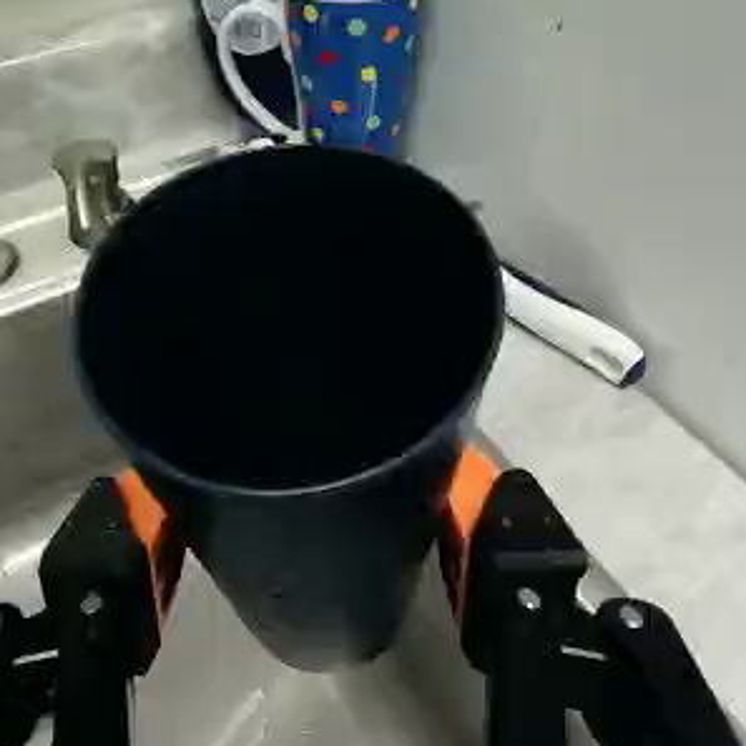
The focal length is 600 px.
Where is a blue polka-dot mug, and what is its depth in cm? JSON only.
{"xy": [345, 13], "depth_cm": 32.6}
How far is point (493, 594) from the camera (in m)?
0.12
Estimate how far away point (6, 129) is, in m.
0.42
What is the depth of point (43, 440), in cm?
43.8
